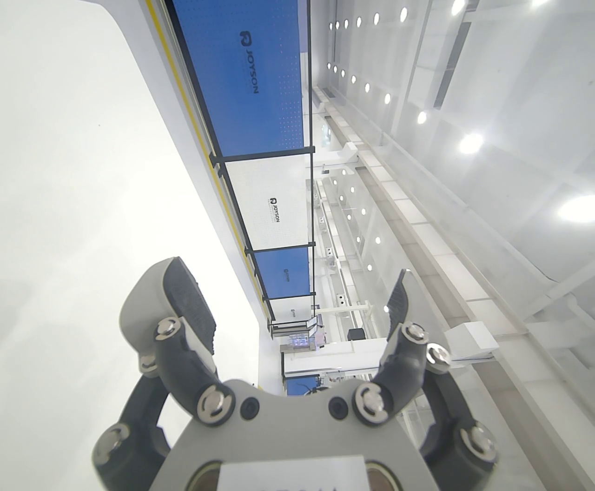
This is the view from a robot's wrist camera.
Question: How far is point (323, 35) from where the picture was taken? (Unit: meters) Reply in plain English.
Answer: Seen from the camera, point (323, 35) lies at a depth of 6.061 meters.

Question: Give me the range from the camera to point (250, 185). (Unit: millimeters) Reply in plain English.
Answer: The distance between the lens and point (250, 185) is 2330 millimeters.

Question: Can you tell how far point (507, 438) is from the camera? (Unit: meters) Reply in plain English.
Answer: In this image, the depth of point (507, 438) is roughly 2.661 meters.

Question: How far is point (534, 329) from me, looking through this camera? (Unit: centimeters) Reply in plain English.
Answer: The estimated depth of point (534, 329) from the camera is 269.4 centimeters.

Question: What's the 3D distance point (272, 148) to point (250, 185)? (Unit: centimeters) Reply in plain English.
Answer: Straight-line distance, point (272, 148) to point (250, 185): 45.5 centimeters.

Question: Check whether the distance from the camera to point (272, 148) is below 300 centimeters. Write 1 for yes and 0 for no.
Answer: 1

